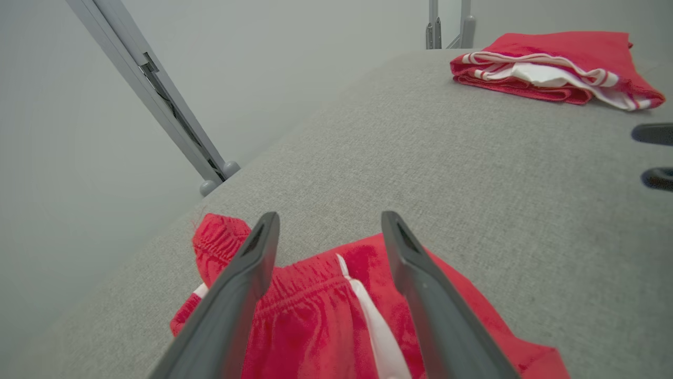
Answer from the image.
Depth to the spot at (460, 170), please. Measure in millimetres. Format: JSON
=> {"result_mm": 231}
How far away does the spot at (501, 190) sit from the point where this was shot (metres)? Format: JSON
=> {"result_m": 0.207}
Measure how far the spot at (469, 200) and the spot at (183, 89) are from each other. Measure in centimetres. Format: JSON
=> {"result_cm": 55.0}
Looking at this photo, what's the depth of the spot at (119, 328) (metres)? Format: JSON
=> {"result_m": 0.211}
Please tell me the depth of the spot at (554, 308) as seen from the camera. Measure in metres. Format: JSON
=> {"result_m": 0.146}
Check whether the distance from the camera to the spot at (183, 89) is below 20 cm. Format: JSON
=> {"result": false}
